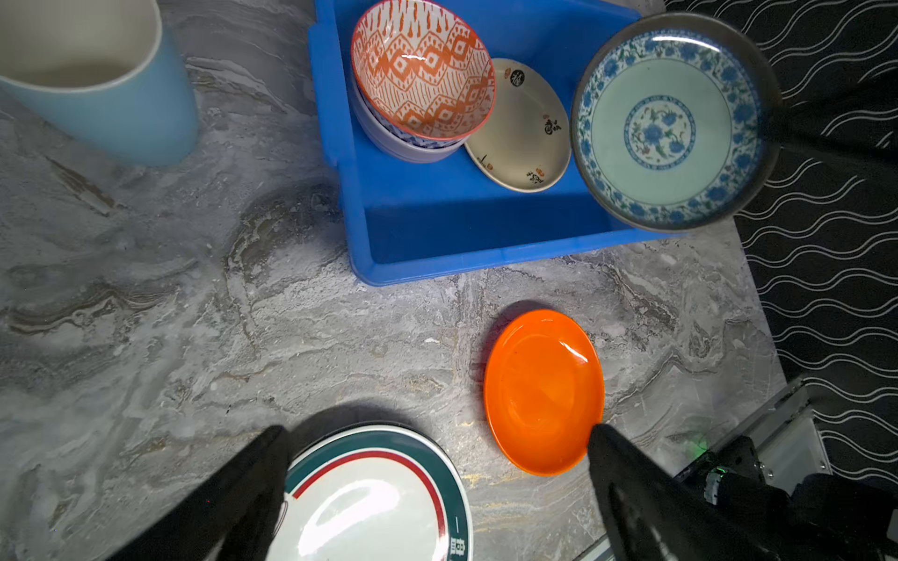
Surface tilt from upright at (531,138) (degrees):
80 degrees
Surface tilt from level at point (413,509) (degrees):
7 degrees
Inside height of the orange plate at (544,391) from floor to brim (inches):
0.5 inches
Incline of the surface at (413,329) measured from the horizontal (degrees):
0 degrees
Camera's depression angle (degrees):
65 degrees
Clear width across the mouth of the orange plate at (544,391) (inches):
5.4 inches
